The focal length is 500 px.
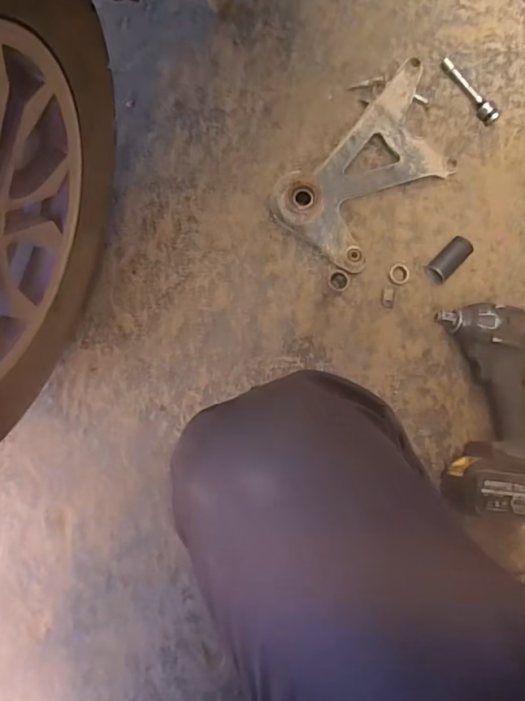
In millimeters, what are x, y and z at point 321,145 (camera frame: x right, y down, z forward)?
(76, -265, 650)

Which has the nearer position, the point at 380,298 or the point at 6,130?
the point at 6,130

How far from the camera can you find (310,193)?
1.952 feet

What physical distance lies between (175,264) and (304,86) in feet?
0.960

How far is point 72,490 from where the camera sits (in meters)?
0.563

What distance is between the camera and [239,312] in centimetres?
60.7

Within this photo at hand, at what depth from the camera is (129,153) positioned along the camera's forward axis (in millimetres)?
610

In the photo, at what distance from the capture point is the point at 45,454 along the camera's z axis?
56.0cm

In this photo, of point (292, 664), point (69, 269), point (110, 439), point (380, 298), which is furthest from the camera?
point (380, 298)

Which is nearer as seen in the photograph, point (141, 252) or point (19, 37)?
point (19, 37)

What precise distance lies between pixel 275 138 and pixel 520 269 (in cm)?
36.3

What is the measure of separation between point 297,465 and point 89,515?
14.49 inches

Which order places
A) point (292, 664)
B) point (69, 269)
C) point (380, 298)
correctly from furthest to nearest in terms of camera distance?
point (380, 298), point (69, 269), point (292, 664)

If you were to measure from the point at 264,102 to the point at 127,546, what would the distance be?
0.564m

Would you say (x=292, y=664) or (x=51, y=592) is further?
(x=51, y=592)

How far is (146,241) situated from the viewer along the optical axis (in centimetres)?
60.0

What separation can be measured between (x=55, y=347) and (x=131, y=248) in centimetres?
15.3

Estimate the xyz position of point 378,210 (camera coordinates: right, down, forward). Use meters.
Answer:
(0.148, -0.179, 0.644)

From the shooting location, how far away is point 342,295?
626 millimetres

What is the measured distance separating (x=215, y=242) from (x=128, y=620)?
440mm

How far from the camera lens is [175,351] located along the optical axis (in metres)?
0.592

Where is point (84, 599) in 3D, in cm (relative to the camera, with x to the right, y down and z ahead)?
(-19.4, 27.2, 55.0)

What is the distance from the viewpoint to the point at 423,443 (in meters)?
0.618
